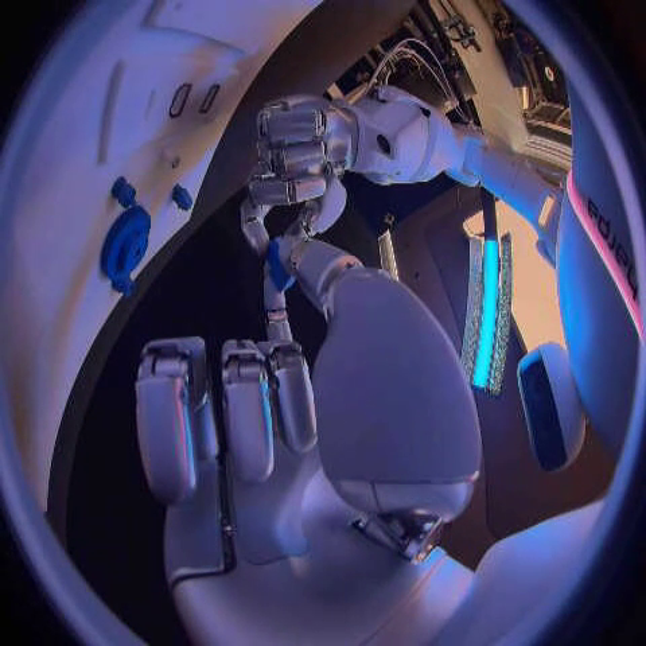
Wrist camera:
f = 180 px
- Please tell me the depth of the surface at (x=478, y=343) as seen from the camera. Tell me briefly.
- The surface at (x=478, y=343) has a depth from the camera of 39.9 centimetres.
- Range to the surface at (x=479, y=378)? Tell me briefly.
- In this image, the depth of the surface at (x=479, y=378) is roughly 39.2 centimetres.
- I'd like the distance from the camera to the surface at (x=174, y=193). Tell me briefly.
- Relative to the camera, the surface at (x=174, y=193) sits at a depth of 15.3 centimetres.
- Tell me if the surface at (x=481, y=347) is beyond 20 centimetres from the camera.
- Yes
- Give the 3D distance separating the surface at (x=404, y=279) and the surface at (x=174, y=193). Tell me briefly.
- Taking depth into account, the surface at (x=404, y=279) and the surface at (x=174, y=193) are 232.1 centimetres apart.
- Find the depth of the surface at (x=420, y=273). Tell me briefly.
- The depth of the surface at (x=420, y=273) is 194.1 centimetres.
